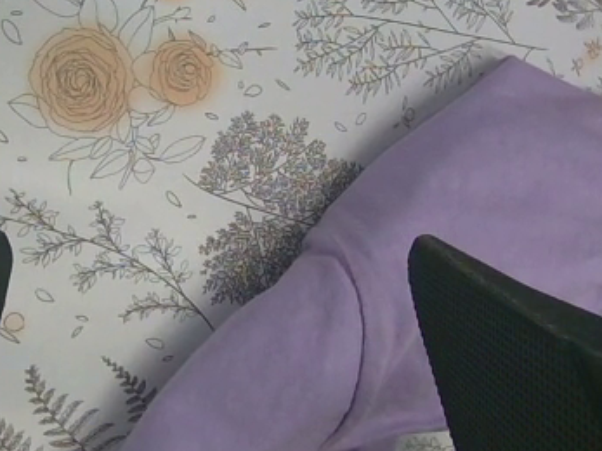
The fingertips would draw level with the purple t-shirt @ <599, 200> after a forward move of 5 inches.
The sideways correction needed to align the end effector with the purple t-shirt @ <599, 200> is 8 inches to the right.
